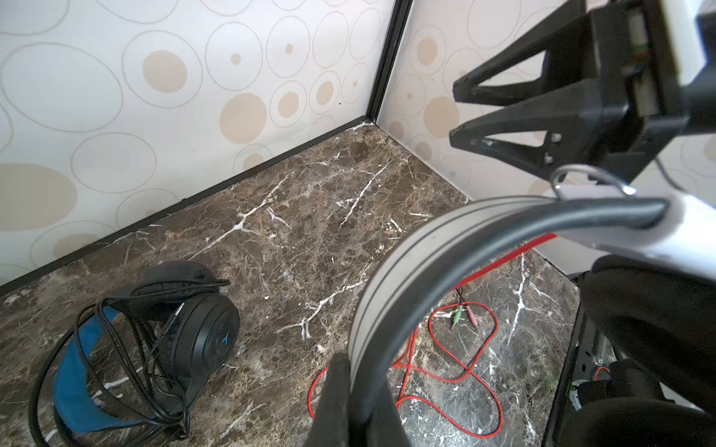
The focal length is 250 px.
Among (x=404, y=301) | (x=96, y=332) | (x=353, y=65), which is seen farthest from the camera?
(x=353, y=65)

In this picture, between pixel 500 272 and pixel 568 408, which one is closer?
pixel 568 408

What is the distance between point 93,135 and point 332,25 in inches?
17.96

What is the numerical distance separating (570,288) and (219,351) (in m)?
0.726

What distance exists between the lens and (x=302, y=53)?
517mm

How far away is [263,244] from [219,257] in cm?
7.7

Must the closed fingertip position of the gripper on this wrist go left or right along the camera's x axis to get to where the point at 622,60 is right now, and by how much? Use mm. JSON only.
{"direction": "right", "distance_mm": 135}

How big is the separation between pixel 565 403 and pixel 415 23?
814mm

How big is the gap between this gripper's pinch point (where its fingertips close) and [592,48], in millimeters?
198

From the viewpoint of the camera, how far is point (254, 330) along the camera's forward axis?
1.303 ft

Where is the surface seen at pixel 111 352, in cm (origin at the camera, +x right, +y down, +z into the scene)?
(-33.6, 16.8, 34.5)

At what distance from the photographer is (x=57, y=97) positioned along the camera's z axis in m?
0.307

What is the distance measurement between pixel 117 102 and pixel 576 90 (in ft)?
1.675

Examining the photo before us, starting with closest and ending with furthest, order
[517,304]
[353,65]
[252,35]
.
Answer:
[252,35] → [517,304] → [353,65]

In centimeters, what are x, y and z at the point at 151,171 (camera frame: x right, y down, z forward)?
(-36.2, -8.6, 44.4)

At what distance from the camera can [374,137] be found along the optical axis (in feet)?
2.422

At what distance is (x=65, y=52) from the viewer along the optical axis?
0.289m

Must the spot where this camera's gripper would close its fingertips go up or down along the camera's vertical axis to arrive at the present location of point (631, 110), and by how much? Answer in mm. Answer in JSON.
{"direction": "up", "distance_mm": 104}

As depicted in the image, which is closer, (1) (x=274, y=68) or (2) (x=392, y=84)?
(1) (x=274, y=68)

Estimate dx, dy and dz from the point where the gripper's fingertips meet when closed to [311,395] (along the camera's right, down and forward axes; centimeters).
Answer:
(-6.3, 18.3, 27.1)

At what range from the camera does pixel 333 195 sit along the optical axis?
1.914ft

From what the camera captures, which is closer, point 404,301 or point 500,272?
point 404,301

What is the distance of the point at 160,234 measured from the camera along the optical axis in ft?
1.473

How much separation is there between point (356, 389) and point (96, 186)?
53.6cm

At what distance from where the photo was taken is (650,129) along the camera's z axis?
11.7cm

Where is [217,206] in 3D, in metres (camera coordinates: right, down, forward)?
(-0.276, -0.031, 0.503)

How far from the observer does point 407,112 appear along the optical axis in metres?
0.760
